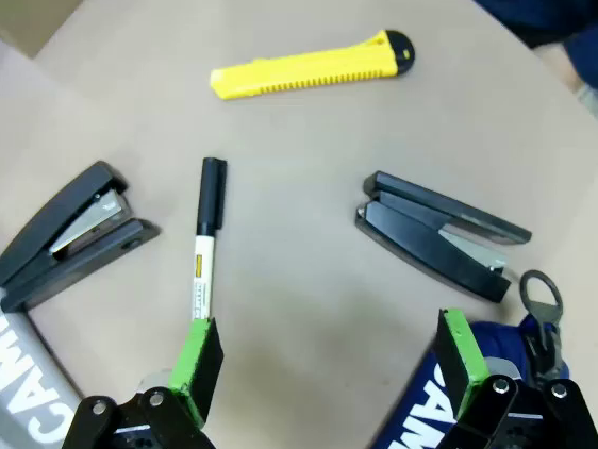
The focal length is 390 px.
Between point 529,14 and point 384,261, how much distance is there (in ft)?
0.984

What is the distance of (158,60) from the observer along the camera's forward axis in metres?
0.250

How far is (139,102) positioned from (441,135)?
21.6 centimetres

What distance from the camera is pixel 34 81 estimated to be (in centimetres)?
23.9

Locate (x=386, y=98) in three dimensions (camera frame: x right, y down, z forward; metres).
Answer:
(0.063, -0.090, 0.263)

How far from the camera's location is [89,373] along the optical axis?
0.734 feet

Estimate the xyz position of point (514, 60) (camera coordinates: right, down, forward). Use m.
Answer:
(0.188, -0.144, 0.282)

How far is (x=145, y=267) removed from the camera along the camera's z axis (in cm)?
23.6

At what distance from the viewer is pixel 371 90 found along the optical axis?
0.263 meters

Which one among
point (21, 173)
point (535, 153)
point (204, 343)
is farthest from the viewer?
point (535, 153)

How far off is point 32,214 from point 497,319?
34.7cm

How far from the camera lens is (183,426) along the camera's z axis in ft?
0.267

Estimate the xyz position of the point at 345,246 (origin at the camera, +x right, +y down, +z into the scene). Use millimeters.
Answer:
(30, 14, 250)

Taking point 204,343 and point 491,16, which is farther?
point 491,16

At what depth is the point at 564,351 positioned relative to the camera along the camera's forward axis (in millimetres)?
262

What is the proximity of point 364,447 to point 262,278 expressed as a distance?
0.140 metres

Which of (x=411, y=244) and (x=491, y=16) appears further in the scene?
(x=491, y=16)

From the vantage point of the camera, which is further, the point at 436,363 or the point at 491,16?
the point at 491,16

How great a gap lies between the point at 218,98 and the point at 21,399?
0.788ft

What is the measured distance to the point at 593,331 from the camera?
267mm

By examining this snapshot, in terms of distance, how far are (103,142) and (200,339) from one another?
7.21 inches

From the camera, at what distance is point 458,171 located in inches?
10.39

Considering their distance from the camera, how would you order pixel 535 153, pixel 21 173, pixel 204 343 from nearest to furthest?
1. pixel 204 343
2. pixel 21 173
3. pixel 535 153
